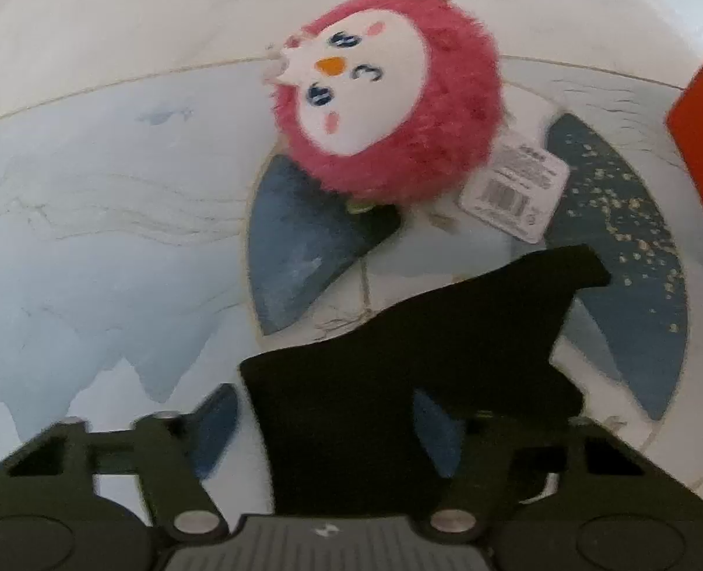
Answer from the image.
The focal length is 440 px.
* **the table @ (39, 251) distance to camera:** 18.4 centimetres
* **camera-nearest of the point at (530, 157) and the black cloth @ (424, 344):** the black cloth @ (424, 344)
* **estimated depth of the point at (234, 334):** 17.7 centimetres
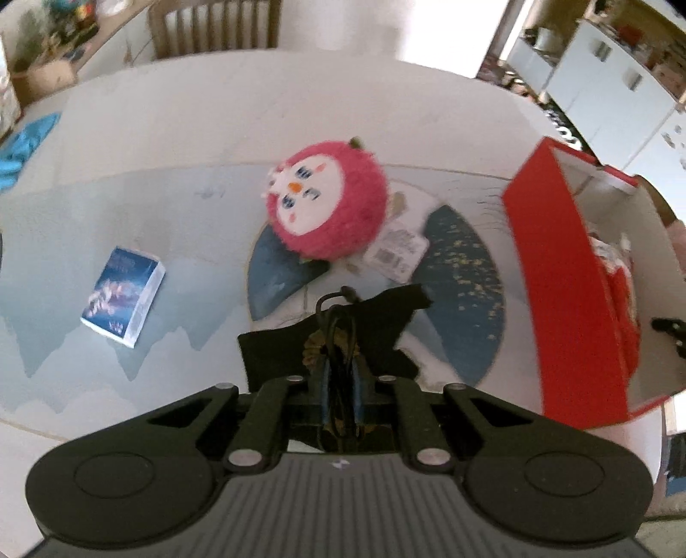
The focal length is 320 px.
* **the small blue card box @ (124, 295) distance to camera:** 21.7 centimetres
* **camera-nearest of the pink round plush toy @ (326, 201) and the wooden chair @ (213, 25):** the pink round plush toy
* **estimated depth of the blue round mat @ (463, 291):** 29.2 centimetres
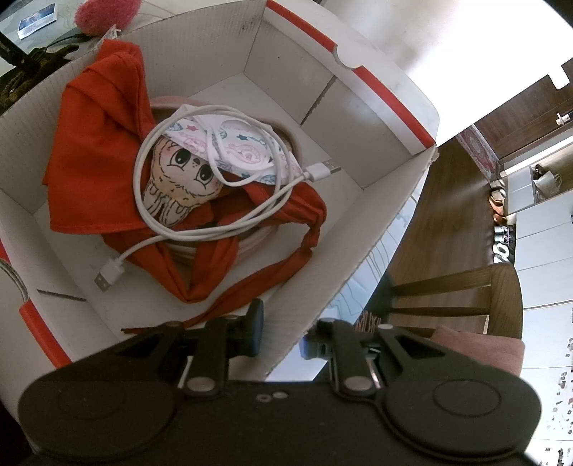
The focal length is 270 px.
* **the point at (350, 112) distance to camera:** 20.7 centimetres
* **camera-nearest of the point at (186, 40) and the red cloth @ (93, 143):** the red cloth @ (93, 143)
* **estimated depth of the patterned face mask @ (233, 147):** 16.8 centimetres
